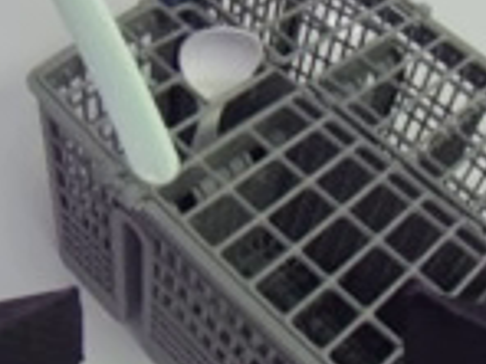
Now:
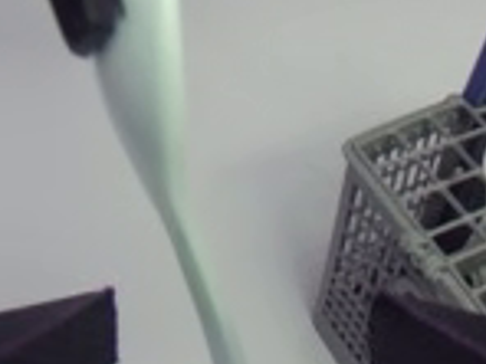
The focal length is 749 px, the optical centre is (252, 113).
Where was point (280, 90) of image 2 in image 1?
[1, 15]
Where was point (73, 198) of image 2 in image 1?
out of view
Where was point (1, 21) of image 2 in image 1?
out of view
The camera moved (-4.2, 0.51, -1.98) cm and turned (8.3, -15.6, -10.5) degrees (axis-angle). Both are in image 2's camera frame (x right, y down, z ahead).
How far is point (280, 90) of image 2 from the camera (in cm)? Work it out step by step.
In image 1: (1, 15)
Lens distortion: too large to triangulate
Depth by eye ≈ 49.3 cm
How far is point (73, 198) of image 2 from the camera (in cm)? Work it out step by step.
In image 1: out of view, so can't triangulate
Depth by eye ≈ 40.8 cm
